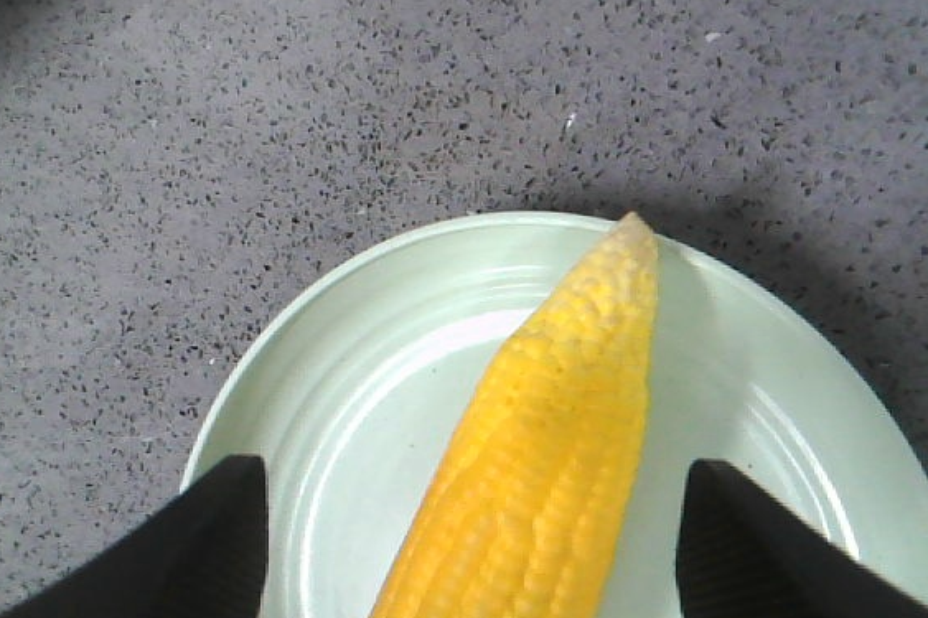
Q: What's the forward offset of the green plate from the fingertips along the tool axis? A rough figure will do.
A: Roughly 10 centimetres.
Q: need to line the fingers up with the green plate, which way, left or right?
A: Hmm, left.
